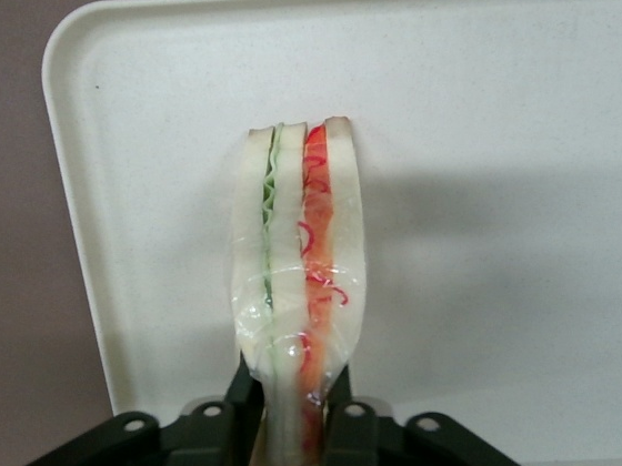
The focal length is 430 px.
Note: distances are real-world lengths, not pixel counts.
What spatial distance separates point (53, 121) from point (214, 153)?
0.236ft

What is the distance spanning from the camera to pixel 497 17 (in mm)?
184

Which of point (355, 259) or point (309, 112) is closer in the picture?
point (355, 259)

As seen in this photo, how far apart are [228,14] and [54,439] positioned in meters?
0.248

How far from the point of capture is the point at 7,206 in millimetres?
219

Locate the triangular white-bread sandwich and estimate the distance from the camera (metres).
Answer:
(296,257), 0.145 metres

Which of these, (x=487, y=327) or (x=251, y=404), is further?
(x=487, y=327)

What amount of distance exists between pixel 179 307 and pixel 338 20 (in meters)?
0.158

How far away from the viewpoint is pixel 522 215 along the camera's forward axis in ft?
0.667

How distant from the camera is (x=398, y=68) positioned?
0.191 m

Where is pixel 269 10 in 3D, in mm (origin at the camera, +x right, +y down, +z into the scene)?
(-18, -97, 189)

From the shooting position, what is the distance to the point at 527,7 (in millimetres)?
183

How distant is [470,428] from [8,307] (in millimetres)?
256

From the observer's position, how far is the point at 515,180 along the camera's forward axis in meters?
0.200

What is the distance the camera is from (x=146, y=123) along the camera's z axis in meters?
0.203

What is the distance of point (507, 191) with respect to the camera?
0.201 m

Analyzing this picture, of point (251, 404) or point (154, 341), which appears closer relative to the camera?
point (251, 404)

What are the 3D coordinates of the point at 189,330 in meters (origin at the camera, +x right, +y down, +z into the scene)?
(-0.063, 0.051, 0.227)
